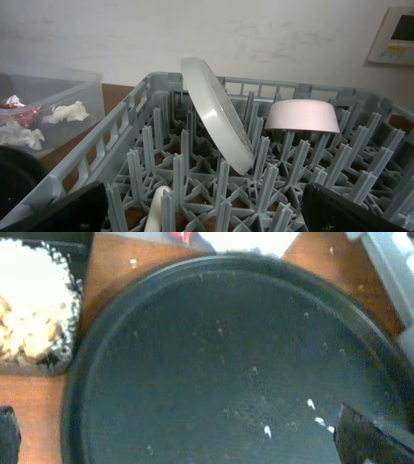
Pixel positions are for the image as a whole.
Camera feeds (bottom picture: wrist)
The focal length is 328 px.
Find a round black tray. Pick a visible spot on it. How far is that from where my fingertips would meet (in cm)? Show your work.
Where the fingertips would meet: pixel (176, 422), depth ≈ 9.5 cm
Round black tray: pixel (239, 375), depth ≈ 34.0 cm
Ahead = object depth − fingertip depth = 34.0 − 9.5 = 24.5 cm
Right of the fingertips ≈ 6.3 cm
Down from the fingertips ≈ 3.8 cm
Total distance = √(ahead² + right² + down²) = √(24.5² + 6.3² + 3.8²) = 25.6 cm
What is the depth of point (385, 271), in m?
0.41
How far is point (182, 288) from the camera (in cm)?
38.3
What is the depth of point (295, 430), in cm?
31.9
